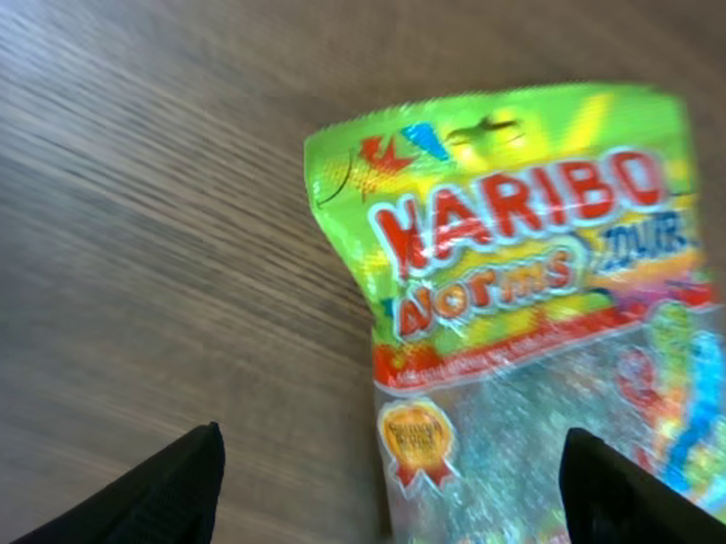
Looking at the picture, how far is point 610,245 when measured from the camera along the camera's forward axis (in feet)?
0.563

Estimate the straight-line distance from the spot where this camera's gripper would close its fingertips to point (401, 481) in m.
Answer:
0.080

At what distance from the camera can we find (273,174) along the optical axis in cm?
17.0

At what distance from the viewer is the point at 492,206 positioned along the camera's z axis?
164 mm

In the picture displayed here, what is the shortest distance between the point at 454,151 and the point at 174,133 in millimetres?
92

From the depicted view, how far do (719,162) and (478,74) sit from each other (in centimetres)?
11.4

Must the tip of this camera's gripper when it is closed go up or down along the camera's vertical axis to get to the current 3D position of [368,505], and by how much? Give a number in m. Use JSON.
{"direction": "down", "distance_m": 0.053}

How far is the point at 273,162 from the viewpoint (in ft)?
0.556

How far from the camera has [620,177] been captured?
6.80 inches

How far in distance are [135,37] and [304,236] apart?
0.272 ft

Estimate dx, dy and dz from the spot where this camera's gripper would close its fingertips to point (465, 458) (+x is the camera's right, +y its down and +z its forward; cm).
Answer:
(2.9, 2.8, 6.9)

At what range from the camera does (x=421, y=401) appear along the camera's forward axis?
0.533ft

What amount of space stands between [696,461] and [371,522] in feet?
0.413

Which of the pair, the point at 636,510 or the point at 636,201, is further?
the point at 636,201

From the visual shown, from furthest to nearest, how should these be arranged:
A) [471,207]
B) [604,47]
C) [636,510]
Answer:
[604,47] > [471,207] > [636,510]

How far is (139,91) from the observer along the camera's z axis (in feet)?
0.529

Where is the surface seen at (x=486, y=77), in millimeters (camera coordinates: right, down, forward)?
(46, -72, 179)

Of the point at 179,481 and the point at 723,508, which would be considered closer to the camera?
the point at 179,481

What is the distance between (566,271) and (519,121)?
5.5 centimetres

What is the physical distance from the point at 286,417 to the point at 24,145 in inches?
4.78

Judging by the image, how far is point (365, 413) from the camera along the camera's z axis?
181 millimetres

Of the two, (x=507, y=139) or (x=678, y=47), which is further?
(x=678, y=47)

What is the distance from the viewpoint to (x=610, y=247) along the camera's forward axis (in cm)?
17.2

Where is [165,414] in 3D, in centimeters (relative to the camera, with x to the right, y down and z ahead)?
(-6.6, 4.8, 17.0)

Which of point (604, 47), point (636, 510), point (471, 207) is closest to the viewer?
point (636, 510)

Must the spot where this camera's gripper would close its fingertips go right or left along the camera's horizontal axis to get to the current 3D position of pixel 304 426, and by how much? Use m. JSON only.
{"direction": "left", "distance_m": 0.026}

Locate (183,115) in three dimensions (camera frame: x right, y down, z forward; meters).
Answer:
(-0.059, -0.051, 0.164)
